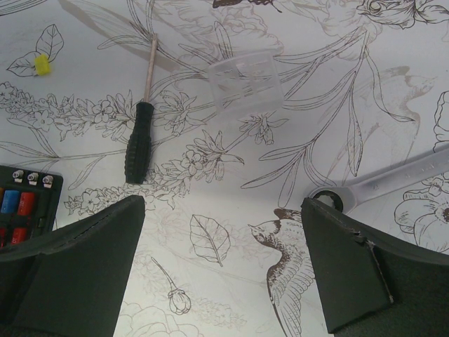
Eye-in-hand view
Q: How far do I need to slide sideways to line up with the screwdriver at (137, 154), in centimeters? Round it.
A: left: 7 cm
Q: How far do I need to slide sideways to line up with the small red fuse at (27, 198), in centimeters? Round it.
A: left: 17 cm
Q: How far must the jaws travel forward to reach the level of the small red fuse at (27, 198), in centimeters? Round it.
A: around 5 cm
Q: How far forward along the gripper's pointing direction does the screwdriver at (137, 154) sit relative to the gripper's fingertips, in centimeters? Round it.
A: around 8 cm
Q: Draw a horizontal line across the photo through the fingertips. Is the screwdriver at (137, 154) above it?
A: yes
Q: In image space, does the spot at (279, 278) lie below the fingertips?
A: yes
